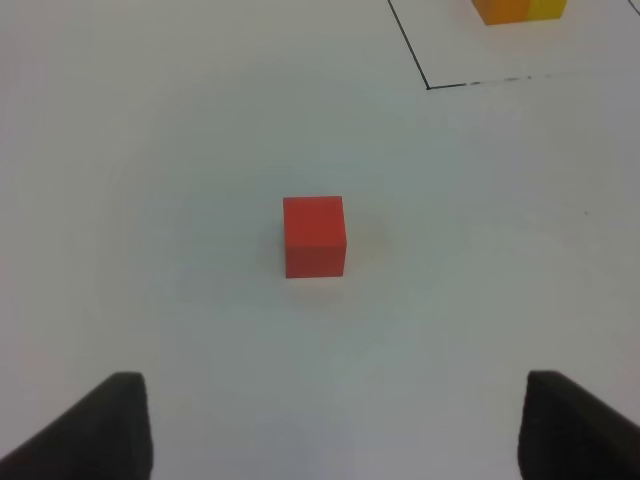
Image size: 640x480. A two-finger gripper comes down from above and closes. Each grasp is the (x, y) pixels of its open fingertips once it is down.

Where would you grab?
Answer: [[268, 248], [358, 245]]

